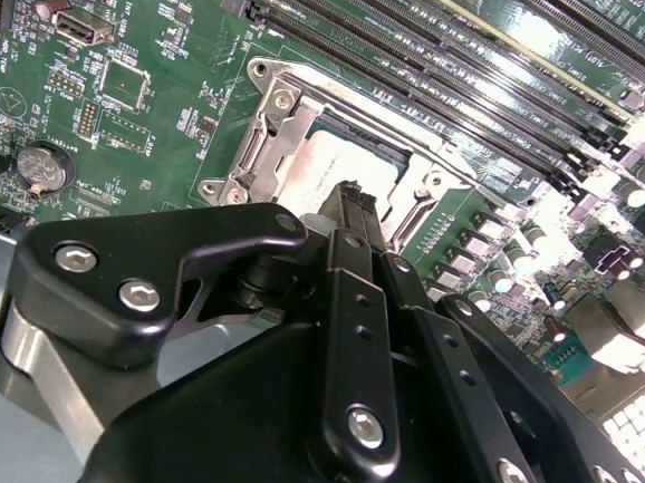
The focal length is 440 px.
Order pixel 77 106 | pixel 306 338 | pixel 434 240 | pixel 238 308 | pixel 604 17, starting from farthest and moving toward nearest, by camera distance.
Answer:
pixel 434 240 → pixel 77 106 → pixel 604 17 → pixel 238 308 → pixel 306 338

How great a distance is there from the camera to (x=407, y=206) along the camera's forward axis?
18.8 centimetres

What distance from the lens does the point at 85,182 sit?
191mm

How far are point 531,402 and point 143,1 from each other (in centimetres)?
17.2

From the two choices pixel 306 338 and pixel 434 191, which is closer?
pixel 306 338

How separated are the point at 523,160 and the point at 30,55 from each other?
197mm

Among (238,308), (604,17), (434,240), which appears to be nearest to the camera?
(238,308)

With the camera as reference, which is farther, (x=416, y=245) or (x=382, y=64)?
(x=416, y=245)

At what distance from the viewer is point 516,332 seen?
0.760 feet

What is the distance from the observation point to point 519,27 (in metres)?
0.153

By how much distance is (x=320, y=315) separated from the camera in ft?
0.299

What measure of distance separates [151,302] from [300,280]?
46 mm

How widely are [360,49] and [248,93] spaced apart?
4.6 centimetres

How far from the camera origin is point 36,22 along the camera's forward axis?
15.7cm

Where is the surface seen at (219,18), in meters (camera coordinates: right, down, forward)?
(-0.037, -0.080, 0.155)

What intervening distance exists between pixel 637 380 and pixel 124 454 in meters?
0.230

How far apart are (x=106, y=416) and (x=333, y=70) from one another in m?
0.138

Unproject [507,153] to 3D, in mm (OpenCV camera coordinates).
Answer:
(73, -35, 175)

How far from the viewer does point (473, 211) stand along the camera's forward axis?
7.64 inches

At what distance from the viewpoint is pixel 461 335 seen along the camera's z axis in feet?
0.321

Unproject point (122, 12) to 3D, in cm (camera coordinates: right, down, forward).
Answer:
(-7.2, -8.2, 15.5)

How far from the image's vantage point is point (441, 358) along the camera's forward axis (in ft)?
0.282

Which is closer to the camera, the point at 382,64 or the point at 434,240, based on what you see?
the point at 382,64
